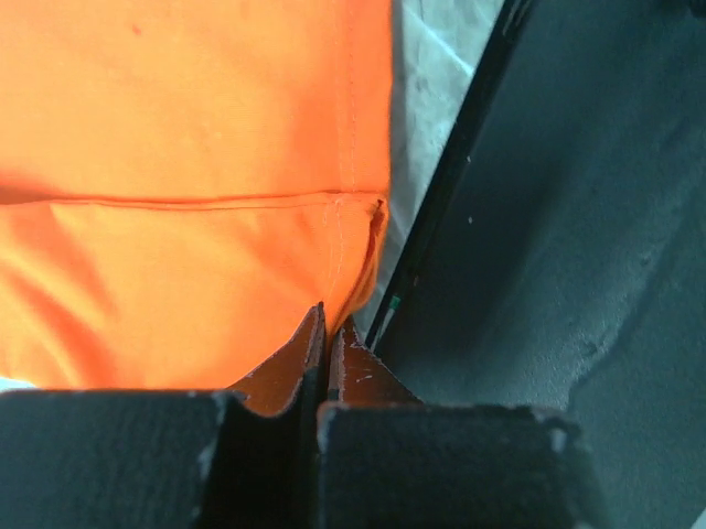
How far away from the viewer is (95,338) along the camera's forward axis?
6.82 inches

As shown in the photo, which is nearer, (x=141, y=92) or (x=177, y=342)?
(x=141, y=92)

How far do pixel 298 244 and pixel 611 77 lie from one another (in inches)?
4.12

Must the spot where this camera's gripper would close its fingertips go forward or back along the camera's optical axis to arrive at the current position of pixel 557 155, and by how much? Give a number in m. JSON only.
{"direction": "back", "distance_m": 0.024}

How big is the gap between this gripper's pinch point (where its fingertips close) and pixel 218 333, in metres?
0.05

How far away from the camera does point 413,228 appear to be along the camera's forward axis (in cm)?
14.1

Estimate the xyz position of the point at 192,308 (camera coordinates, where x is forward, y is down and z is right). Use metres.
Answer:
(0.165, 0.016, -0.061)

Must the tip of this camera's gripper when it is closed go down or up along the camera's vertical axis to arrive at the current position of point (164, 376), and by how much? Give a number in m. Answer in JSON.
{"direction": "down", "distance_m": 0.027}

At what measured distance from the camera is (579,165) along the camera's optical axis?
4.91 inches

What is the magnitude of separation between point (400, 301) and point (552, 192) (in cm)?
5.8

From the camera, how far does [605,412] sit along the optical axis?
0.455ft

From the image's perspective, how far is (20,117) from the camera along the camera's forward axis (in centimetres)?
16.0

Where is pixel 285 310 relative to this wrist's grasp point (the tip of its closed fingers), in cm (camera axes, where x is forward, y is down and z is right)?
(0.4, -0.2, -1.8)

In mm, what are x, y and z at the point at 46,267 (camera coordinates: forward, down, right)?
(168, 0, -120)

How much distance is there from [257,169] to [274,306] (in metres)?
0.05

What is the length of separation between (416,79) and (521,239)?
2.31 inches

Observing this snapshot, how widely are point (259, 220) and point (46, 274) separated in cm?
9.3

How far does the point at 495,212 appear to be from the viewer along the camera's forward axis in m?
0.13

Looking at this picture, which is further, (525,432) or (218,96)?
(218,96)

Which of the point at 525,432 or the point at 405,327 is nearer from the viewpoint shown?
the point at 525,432

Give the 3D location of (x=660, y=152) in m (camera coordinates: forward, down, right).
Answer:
(0.119, -0.032, 0.086)

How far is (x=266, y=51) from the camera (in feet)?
0.45

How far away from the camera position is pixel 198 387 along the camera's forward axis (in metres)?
0.17

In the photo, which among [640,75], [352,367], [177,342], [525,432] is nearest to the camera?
[525,432]

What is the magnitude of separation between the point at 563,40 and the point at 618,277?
0.07 m

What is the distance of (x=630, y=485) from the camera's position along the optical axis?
142 millimetres

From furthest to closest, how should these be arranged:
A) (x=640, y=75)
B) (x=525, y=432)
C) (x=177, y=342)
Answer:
1. (x=177, y=342)
2. (x=640, y=75)
3. (x=525, y=432)
